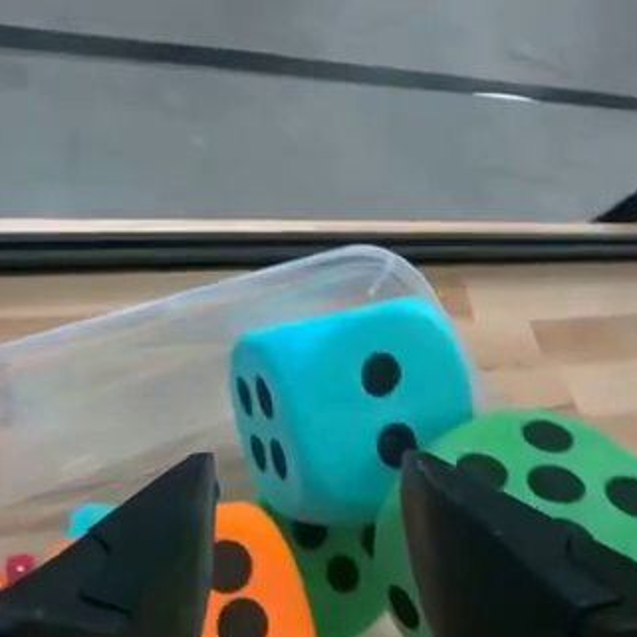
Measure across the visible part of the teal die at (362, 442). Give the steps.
Physical size ≈ 7.7 cm
Edges: (334, 314), (378, 514)
Apparent size = √((378 − 334)² + (514 − 314)²) = 205 px
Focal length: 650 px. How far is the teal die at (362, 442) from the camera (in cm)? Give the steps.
Depth = focal length × physical size / apparent size = 650 × 7.7 / 205 = 24.4 cm
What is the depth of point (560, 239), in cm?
56.5
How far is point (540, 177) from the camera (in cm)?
201.9
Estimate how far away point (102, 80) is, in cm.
159.6
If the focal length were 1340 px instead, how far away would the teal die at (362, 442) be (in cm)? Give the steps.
Depth = focal length × physical size / apparent size = 1340 × 7.7 / 205 = 50.3 cm
